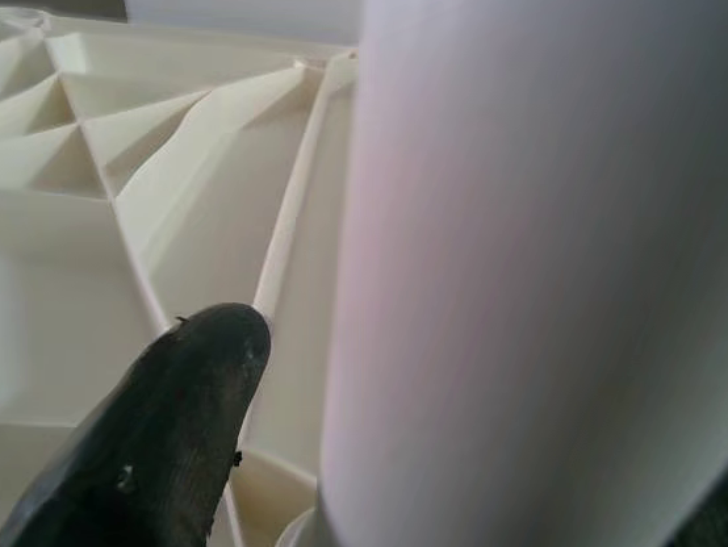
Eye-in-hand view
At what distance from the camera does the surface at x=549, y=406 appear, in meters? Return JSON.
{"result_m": 0.061}
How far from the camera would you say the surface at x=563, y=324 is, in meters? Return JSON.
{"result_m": 0.062}
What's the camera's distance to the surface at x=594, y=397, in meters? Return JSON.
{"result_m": 0.060}
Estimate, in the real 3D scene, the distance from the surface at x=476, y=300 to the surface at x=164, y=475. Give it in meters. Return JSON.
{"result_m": 0.044}
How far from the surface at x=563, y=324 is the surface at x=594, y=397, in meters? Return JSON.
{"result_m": 0.009}
